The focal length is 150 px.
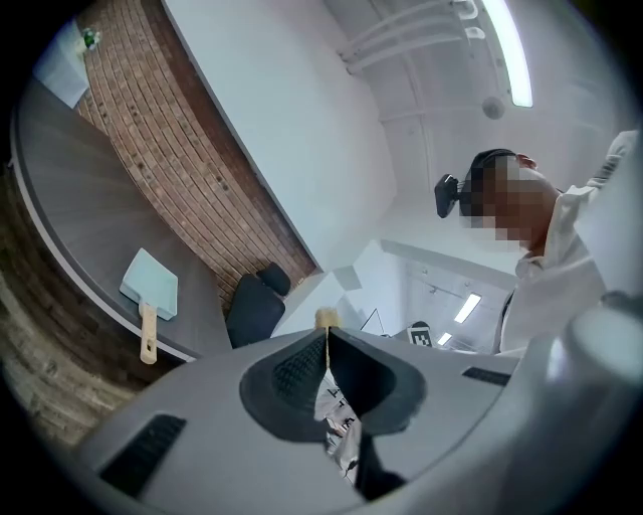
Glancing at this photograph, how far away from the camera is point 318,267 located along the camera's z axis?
1.474 metres

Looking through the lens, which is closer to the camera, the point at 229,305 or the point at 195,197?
the point at 195,197

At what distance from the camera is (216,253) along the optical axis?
934 mm

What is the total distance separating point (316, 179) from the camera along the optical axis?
1141 millimetres

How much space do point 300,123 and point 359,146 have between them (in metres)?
0.700

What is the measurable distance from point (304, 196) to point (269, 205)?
0.915 feet

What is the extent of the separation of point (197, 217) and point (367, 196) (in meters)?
1.601

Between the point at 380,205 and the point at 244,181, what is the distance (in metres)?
1.585

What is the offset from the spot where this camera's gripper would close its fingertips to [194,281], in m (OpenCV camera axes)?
(-0.610, 0.069, 0.474)

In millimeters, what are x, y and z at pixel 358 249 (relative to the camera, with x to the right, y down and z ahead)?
(365, -54, 1525)

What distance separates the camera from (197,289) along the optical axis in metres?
0.560

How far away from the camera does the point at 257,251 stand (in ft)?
3.729

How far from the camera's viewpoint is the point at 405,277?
3244 mm

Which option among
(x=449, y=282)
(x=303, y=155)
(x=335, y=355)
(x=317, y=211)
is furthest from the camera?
(x=449, y=282)

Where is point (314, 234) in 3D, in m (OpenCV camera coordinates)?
(-0.065, -0.175, 1.292)

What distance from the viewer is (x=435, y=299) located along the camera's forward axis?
10.216 ft

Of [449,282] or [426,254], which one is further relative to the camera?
[449,282]

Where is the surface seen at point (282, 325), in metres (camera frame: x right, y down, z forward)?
(-0.354, 0.627, 1.259)

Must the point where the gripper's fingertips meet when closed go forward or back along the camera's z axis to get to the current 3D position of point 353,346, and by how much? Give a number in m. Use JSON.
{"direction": "back", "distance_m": 0.031}

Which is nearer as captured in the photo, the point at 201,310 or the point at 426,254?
the point at 201,310

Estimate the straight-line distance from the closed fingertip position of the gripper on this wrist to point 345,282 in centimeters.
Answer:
154.6

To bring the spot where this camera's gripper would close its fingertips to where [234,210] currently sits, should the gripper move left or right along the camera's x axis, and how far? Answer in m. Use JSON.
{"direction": "left", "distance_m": 0.617}

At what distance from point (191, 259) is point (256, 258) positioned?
48.7 centimetres

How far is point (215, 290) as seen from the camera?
29.05 inches

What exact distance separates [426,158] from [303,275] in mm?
2020

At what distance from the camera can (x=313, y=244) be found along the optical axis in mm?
1313

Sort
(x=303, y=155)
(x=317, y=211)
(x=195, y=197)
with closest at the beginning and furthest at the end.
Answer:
(x=195, y=197) → (x=303, y=155) → (x=317, y=211)
